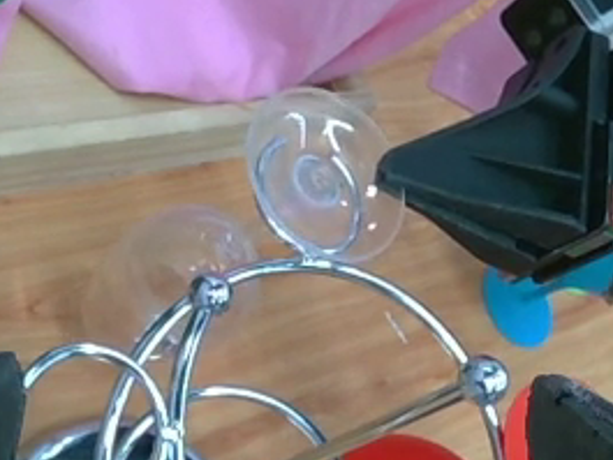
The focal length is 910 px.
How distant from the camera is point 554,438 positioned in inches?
5.28

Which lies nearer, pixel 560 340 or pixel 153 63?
pixel 153 63

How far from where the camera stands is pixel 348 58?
0.641 meters

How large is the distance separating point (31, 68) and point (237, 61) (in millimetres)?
143

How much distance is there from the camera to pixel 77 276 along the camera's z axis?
20.91 inches

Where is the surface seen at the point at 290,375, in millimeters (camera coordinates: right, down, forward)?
(-11, 95, 588)

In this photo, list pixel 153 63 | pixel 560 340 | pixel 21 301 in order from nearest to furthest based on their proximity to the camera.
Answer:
pixel 21 301 → pixel 153 63 → pixel 560 340

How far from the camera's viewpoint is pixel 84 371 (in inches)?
19.94

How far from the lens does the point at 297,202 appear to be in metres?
0.323

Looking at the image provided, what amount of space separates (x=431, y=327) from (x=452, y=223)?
4.3cm

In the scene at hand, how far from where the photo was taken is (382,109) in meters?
0.753

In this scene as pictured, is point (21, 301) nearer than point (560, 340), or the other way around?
point (21, 301)

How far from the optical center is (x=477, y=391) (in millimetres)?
238

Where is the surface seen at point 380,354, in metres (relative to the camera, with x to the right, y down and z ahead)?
(0.051, 0.088, 0.638)

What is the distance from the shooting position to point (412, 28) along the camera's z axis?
2.013ft

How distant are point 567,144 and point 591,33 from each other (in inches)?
2.11

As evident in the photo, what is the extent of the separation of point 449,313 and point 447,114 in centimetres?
19.5

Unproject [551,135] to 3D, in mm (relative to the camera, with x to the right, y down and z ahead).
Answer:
(100, -38, 375)

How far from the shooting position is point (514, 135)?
369 millimetres

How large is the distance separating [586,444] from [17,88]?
499 mm

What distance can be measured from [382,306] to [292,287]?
3.08 inches

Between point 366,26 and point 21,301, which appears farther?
point 366,26

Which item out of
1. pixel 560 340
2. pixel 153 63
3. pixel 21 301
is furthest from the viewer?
pixel 560 340
